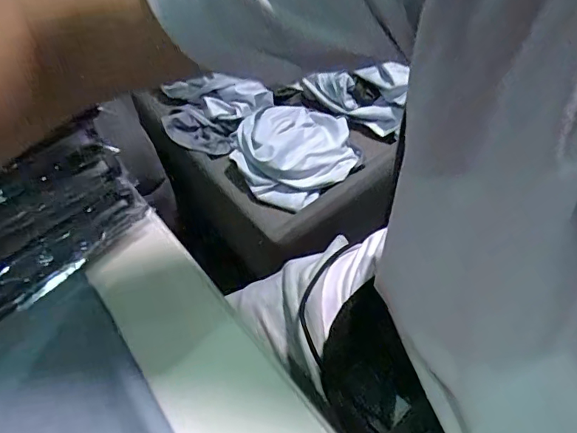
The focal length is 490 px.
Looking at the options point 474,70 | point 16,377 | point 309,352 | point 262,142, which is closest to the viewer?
point 474,70

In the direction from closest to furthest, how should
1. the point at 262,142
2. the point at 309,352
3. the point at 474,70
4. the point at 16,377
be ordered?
the point at 474,70 → the point at 16,377 → the point at 309,352 → the point at 262,142

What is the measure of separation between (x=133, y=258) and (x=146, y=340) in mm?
74

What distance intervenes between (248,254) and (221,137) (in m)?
0.264

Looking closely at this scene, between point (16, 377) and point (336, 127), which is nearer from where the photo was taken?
point (16, 377)

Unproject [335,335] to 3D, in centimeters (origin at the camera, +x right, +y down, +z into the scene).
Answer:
(5.0, 12.6, 52.2)

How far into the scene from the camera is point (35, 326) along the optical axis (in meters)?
0.378

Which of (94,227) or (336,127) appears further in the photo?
(336,127)

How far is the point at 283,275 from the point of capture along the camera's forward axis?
0.606 m

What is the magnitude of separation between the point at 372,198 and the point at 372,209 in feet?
0.076

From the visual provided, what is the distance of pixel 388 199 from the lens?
39.02 inches

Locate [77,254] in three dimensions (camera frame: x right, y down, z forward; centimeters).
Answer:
(-16.6, 3.0, 39.6)

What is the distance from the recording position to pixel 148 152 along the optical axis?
986 millimetres

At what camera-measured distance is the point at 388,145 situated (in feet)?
3.410

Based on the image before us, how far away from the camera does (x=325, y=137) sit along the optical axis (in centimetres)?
103.8

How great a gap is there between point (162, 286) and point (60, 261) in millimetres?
79

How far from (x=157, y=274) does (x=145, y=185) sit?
0.655 m

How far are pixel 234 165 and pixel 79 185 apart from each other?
0.629 metres

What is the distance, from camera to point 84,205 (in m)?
0.380

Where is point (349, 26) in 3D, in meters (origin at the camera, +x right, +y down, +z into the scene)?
(0.030, -0.093, 0.239)

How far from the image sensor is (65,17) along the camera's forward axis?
1.037 ft

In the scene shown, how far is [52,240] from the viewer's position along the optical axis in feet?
1.244

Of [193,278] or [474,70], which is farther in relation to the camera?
[193,278]
